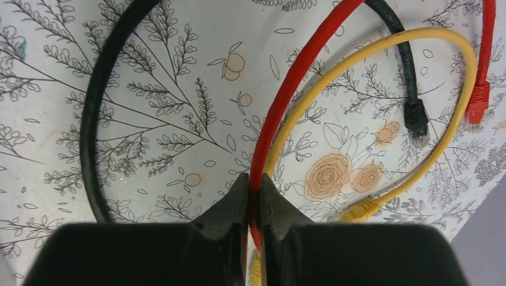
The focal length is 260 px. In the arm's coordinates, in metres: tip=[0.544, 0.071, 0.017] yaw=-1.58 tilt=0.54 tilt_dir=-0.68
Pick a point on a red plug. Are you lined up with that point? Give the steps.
Red plug: at (477, 107)
Spot straight below the gripper: (247, 168)
Error right in the picture ≈ 0.192 m
Error up in the picture ≈ 0.018 m
Picture right, in the arm's axes = (cos(yaw), sin(yaw)) = (cos(-1.58), sin(-1.58)) = (-0.009, -1.000)
Picture up, in the arm's axes = (-sin(yaw), cos(yaw)) = (1.000, -0.009)
Move = error right · picture right + error up · picture up = 0.192 · (-0.009, -1.000) + 0.018 · (1.000, -0.009) = (0.016, -0.192) m
New position = tip + move = (0.544, 0.071) + (0.016, -0.192) = (0.560, -0.121) m
Distance to move = √(0.016² + (-0.192)²) = 0.193 m
Lined up (within 0.02 m)? 0.193 ≥ 0.02, so no
